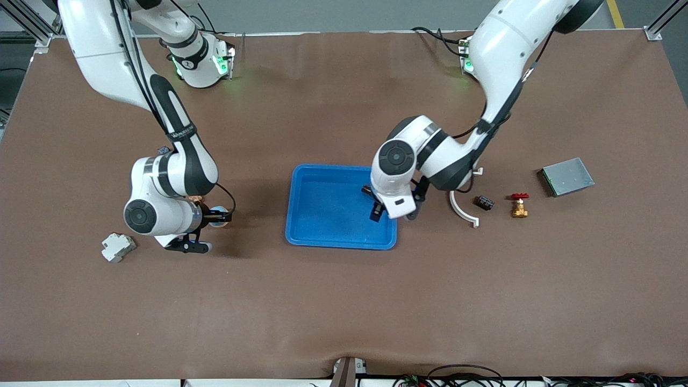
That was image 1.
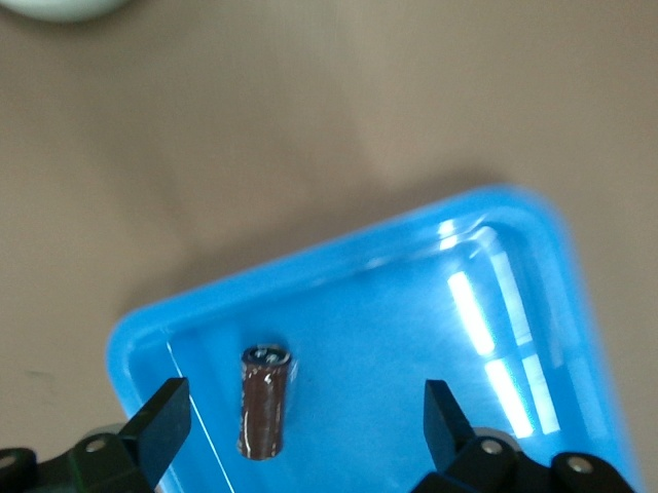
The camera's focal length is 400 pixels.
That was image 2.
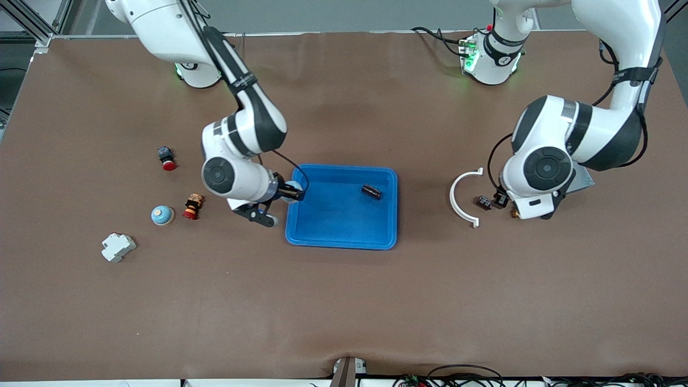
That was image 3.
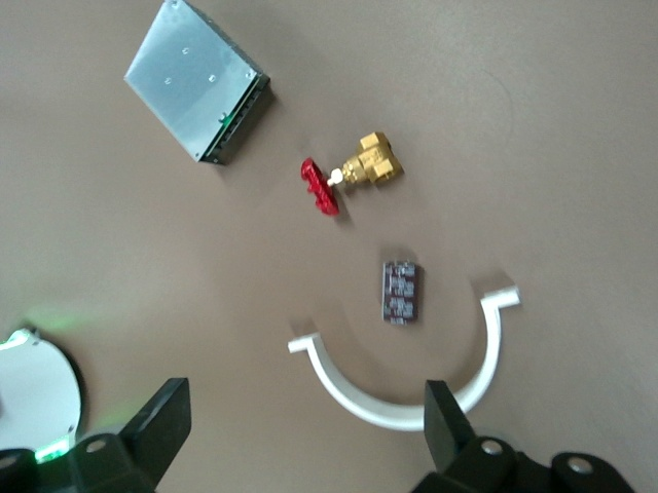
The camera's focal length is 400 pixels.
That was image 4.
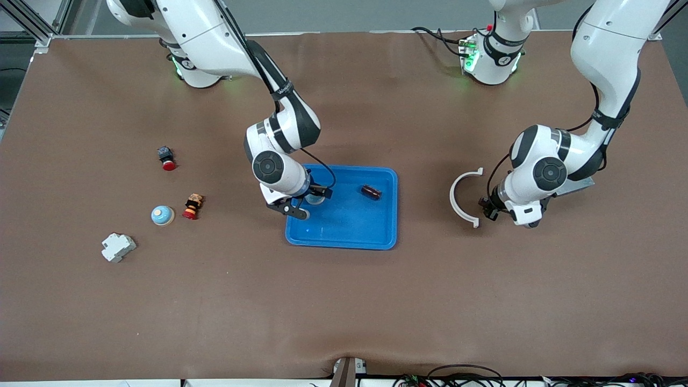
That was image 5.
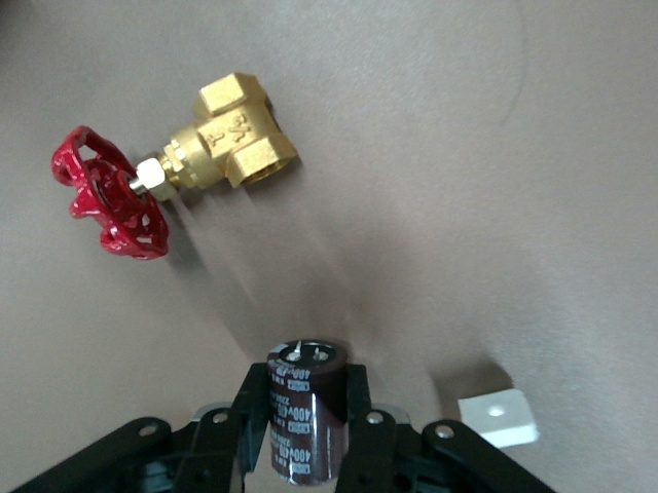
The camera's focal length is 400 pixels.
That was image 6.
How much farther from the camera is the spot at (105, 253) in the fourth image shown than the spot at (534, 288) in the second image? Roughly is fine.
271 millimeters.
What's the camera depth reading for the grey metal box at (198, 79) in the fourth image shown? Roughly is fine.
359 millimeters.
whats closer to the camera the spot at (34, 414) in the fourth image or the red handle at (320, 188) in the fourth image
The red handle at (320, 188) in the fourth image.
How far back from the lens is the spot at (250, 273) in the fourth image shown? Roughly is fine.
401 millimeters.
